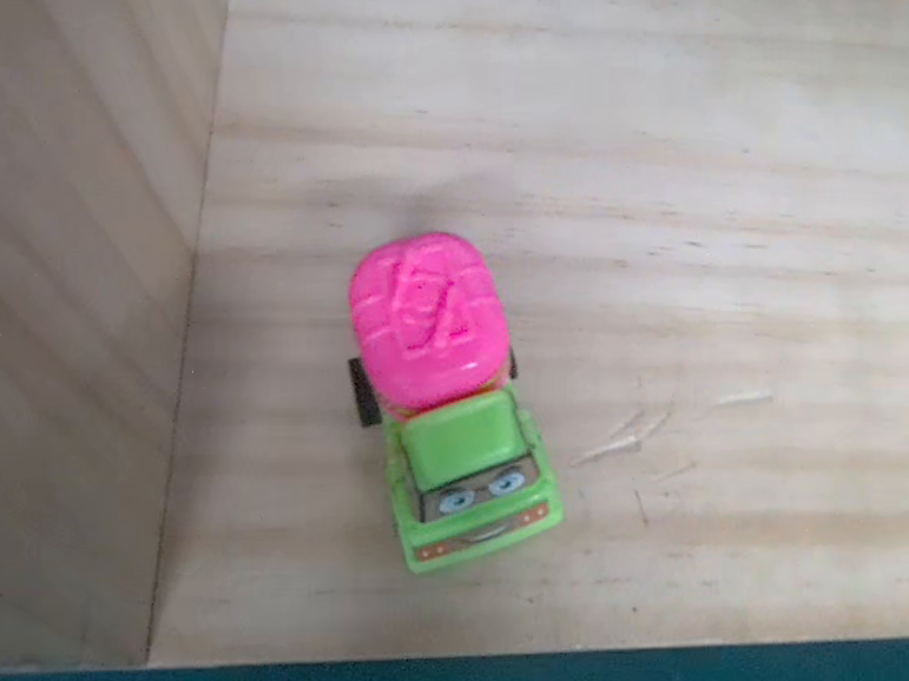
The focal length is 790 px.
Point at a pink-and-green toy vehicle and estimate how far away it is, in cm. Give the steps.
Pixel: (433, 368)
Endpoints: (393, 243), (491, 552)
Size in the image = sqrt((491 - 393)**2 + (552 - 243)**2) = 324 px
Real size ~ 5.5 cm
Distance = focal length * real size / size in the image = 790 * 5.5 / 324 = 13.4 cm
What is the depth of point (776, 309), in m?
0.18
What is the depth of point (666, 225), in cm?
18.2
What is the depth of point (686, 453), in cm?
16.4
